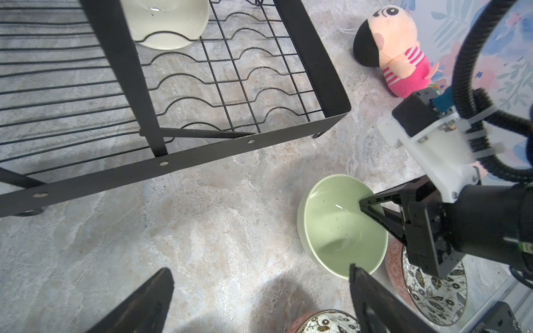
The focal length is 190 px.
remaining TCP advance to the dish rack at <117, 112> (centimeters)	18
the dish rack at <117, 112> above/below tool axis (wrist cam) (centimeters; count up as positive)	+4
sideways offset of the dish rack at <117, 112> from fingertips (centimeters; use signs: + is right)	-18
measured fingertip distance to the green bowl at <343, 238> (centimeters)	21
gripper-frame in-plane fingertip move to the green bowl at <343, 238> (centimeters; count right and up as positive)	+11, -11
